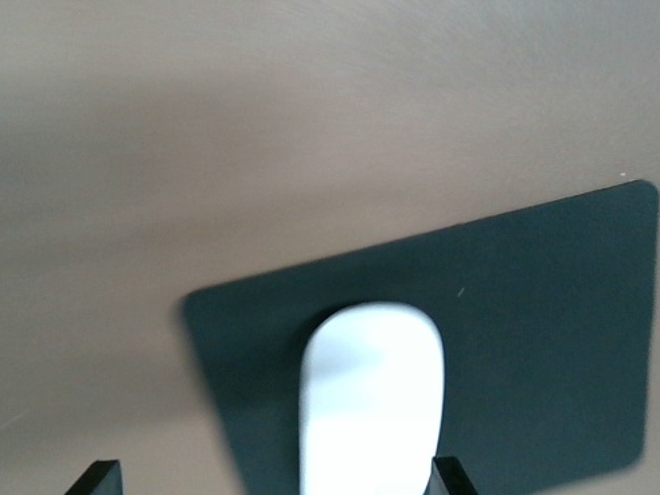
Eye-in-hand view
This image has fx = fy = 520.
depth of the mouse at x=368, y=428 (cm): 22
camera depth of the point at x=476, y=374 (cm): 24
range to the point at x=293, y=349 (cm): 22
